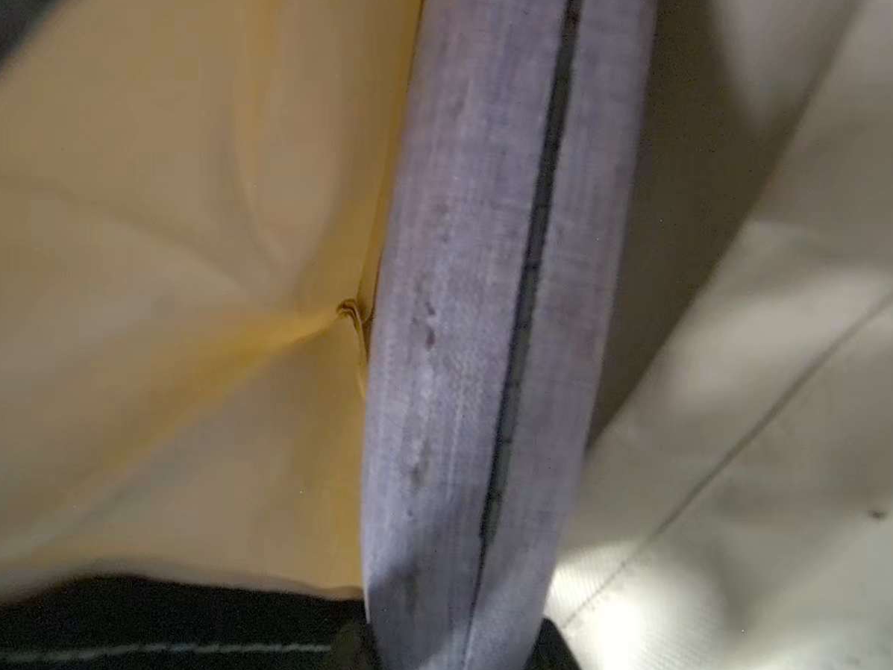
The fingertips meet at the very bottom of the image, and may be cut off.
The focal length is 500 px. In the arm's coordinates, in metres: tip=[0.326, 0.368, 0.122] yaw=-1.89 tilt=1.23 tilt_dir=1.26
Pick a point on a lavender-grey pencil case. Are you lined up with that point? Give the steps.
Lavender-grey pencil case: pixel (489, 301)
Where the gripper would land if it went straight down: (450, 645)
Offset right in the picture ≈ 0.001 m
Offset up in the picture ≈ 0.065 m
Picture right, in the arm's axes = (cos(yaw), sin(yaw)) = (cos(-1.89), sin(-1.89)) = (-0.314, -0.949)
Picture up, in the arm's axes = (-sin(yaw), cos(yaw)) = (0.949, -0.314)
Move = offset right × picture right + offset up × picture up = 0.001 × (-0.314, -0.949) + 0.065 × (0.949, -0.314) = (0.061, -0.021) m
Goal = tip + move = (0.326, 0.368) + (0.061, -0.021) = (0.387, 0.347) m
Length of the move = √(0.061² + (-0.021)²) = 0.065 m
Lined up (within 0.02 m)? 0.065 ≥ 0.02, so no
